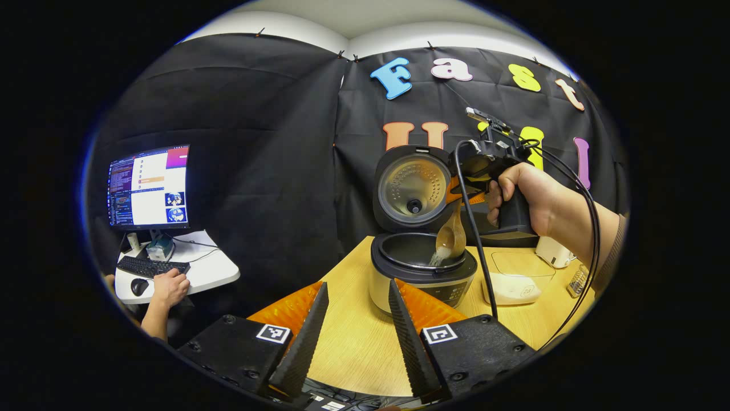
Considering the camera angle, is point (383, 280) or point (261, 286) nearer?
point (383, 280)

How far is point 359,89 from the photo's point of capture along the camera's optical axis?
88.5 cm

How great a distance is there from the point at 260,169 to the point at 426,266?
80.1 cm

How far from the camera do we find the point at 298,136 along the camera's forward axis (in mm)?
811

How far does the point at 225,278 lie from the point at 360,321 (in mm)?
354

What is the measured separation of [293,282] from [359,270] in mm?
585

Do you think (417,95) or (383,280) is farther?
(417,95)

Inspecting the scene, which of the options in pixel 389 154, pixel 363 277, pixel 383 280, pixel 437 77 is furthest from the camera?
pixel 437 77

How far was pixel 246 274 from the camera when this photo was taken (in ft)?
2.393

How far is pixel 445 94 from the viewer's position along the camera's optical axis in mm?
662

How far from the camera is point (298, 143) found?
81.8 cm

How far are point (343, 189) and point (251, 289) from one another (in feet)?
2.677

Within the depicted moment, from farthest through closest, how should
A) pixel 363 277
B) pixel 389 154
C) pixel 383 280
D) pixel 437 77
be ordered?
pixel 437 77 > pixel 363 277 > pixel 389 154 > pixel 383 280

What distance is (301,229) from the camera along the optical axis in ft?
2.927

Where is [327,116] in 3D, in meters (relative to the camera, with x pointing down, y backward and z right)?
(-0.587, -0.891, -0.205)

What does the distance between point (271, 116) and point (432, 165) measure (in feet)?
2.543

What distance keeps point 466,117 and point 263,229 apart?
3.716ft

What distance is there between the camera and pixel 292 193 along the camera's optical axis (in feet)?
2.763

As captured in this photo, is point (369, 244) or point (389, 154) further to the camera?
point (369, 244)

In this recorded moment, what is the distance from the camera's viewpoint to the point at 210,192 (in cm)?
59.1

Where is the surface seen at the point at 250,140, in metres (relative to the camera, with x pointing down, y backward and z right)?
(-0.347, -0.658, -0.519)

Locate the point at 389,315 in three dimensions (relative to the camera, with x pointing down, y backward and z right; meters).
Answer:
(0.257, -0.313, 0.055)

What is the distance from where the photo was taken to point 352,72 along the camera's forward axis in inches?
34.69
